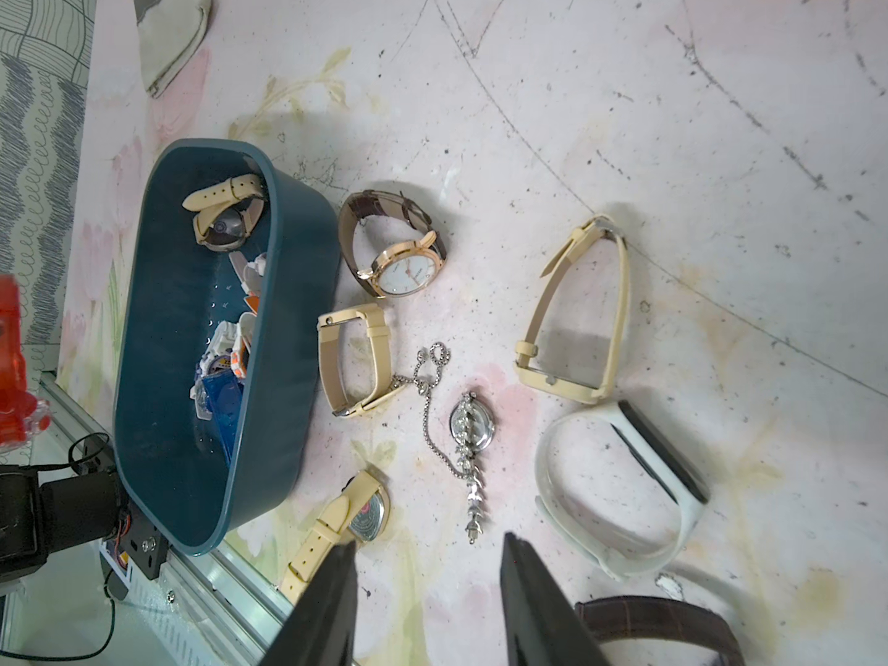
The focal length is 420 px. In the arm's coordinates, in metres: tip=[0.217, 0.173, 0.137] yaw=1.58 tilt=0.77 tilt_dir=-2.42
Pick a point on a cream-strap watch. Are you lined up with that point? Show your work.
Cream-strap watch: pixel (597, 230)
Going straight down, the gripper lands at: (565, 464)
Offset right in the picture ≈ 0.021 m
Offset up in the picture ≈ 0.100 m
Picture right, in the arm's axes = (cos(yaw), sin(yaw)) = (cos(1.58), sin(1.58)) = (-0.009, 1.000)
Picture up, in the arm's axes = (-sin(yaw), cos(yaw)) = (-1.000, -0.009)
Move = offset right × picture right + offset up × picture up = 0.021 × (-0.009, 1.000) + 0.100 × (-1.000, -0.009) = (-0.100, 0.020) m
New position = tip + move = (0.217, 0.173) + (-0.100, 0.020) = (0.117, 0.193) m
Distance to move = √((-0.100)² + 0.020²) = 0.102 m
Lined up (within 0.02 m)? 0.102 ≥ 0.02, so no
